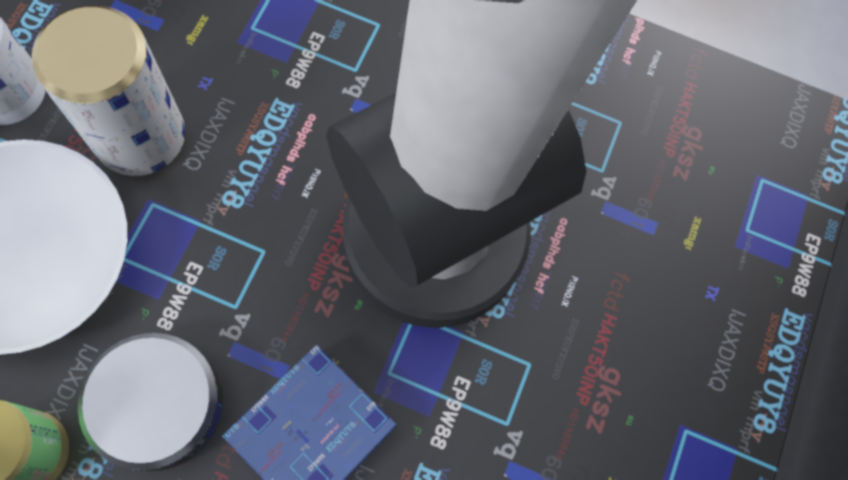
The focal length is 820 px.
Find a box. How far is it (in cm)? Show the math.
Pixel: (311, 424)
Edges: (269, 390), (351, 472)
Apparent size = sqrt((351 - 269)^2 + (472 - 390)^2) = 116 px
Real size ≈ 7.4 cm
Depth = focal length * real size / apparent size = 820 * 7.4 / 116 = 52.3 cm
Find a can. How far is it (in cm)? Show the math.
Pixel: (150, 403)
Edges: (107, 459), (193, 348)
Apparent size = sqrt((193 - 107)^2 + (459 - 348)^2) = 140 px
Real size ≈ 8.3 cm
Depth = focal length * real size / apparent size = 820 * 8.3 / 140 = 48.6 cm
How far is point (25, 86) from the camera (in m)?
0.58
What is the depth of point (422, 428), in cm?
55.4
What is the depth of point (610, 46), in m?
0.65
